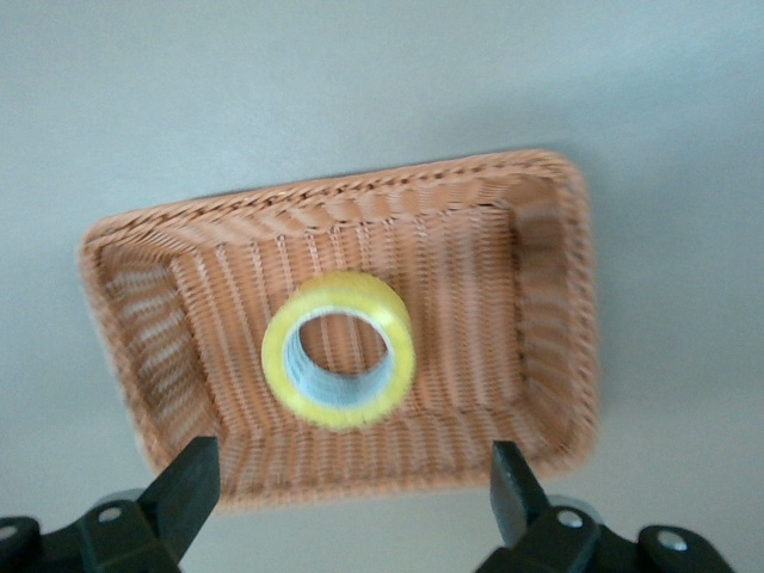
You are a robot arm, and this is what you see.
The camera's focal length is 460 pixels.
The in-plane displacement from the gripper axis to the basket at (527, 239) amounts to 116 millimetres right and 85 millimetres up.
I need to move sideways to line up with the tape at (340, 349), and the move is 28 millimetres left.
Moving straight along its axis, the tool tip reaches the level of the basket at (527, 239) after 190 millimetres.
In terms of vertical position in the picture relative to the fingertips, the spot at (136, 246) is further up.
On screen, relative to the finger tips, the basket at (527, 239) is higher.
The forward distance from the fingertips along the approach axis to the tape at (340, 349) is 226 millimetres.
